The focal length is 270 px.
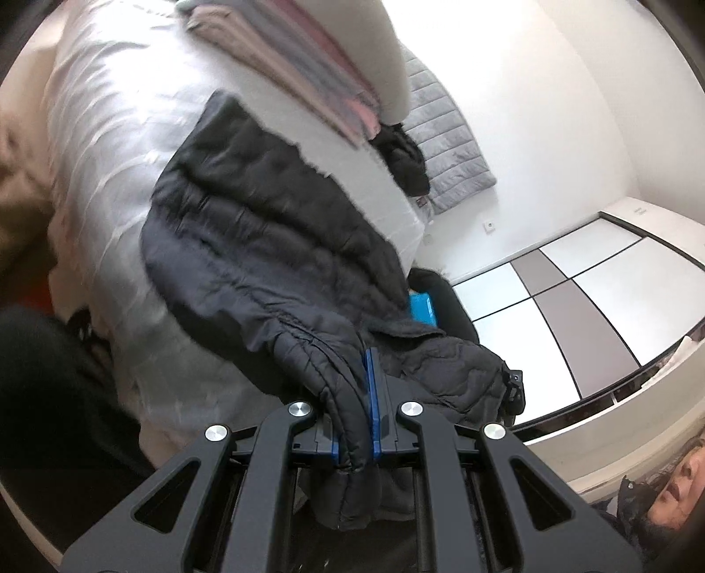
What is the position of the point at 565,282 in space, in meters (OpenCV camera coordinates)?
(1.396, -0.042, 1.350)

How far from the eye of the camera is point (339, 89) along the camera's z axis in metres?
0.785

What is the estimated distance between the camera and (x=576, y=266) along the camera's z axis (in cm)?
138.5

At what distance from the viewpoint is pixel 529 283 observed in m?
1.647

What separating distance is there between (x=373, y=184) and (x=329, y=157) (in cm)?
34.1

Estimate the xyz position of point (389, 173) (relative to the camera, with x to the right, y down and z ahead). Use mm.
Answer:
(235, -676, 1476)

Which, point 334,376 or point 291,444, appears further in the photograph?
point 334,376

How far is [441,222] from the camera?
2211mm

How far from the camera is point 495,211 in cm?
202.1

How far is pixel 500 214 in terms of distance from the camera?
6.624 feet

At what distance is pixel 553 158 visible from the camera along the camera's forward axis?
1618 mm

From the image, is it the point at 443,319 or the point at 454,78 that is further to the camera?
the point at 454,78

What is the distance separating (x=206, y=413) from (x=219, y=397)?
0.094ft

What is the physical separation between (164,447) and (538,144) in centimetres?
273.9

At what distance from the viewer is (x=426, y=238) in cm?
231.6

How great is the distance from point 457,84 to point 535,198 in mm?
1165

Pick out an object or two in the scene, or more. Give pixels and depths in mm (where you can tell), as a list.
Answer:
- pillow (371, 51)
- bed (110, 146)
- small dark garment (406, 159): 1427 mm
- black quilted jacket (265, 247)

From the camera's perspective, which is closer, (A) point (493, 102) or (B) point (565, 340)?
(B) point (565, 340)
